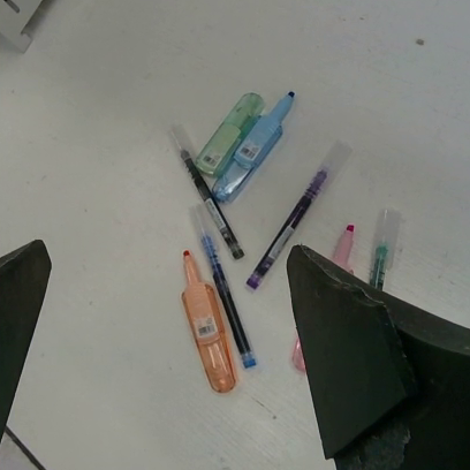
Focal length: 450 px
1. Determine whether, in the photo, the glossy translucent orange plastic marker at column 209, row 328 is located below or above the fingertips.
below
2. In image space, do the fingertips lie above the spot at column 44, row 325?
yes
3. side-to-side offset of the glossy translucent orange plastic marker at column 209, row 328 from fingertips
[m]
0.024 m to the right
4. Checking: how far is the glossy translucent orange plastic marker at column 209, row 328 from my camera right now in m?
0.358 m
